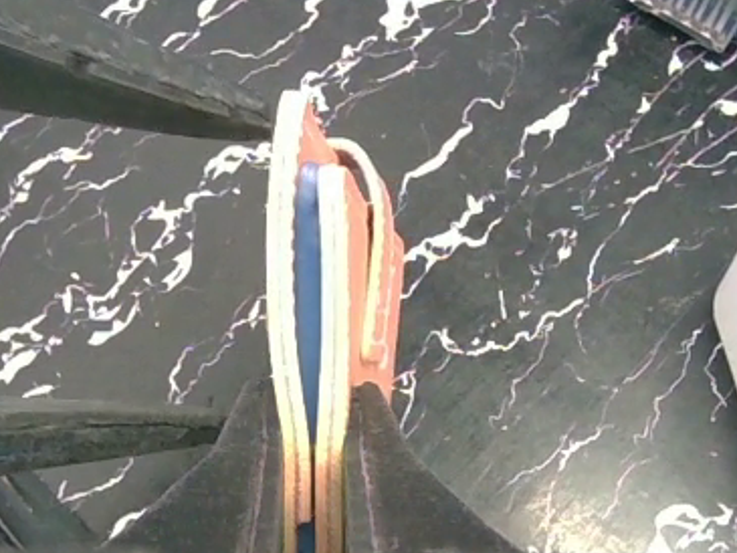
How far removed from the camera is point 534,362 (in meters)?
0.461

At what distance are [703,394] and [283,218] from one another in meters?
0.378

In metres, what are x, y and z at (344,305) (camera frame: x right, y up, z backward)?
(-0.003, -0.004, -0.116)

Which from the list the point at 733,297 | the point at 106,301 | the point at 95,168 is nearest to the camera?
the point at 733,297

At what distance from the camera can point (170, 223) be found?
20.58 inches

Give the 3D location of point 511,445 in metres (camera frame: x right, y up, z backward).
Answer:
(0.072, -0.085, -0.445)

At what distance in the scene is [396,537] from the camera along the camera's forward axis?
82mm

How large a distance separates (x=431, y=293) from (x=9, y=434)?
14.72 inches

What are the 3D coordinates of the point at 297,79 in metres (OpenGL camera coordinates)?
(-0.045, 0.124, -0.552)

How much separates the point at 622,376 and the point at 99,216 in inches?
12.49

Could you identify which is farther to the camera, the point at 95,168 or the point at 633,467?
the point at 95,168

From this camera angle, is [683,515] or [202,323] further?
[202,323]

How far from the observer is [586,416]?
0.446 m

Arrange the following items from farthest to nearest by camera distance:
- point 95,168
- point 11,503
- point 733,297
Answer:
1. point 95,168
2. point 11,503
3. point 733,297

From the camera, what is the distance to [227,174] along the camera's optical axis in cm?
53.2

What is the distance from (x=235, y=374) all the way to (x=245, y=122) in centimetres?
34.3

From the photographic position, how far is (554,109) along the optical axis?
1.708ft

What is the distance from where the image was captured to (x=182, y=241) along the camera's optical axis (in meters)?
0.517

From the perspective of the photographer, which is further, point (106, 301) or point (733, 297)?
point (106, 301)

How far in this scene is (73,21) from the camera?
126mm

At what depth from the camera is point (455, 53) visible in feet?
1.790

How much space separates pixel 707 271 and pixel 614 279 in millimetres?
48

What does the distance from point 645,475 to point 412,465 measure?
358 mm
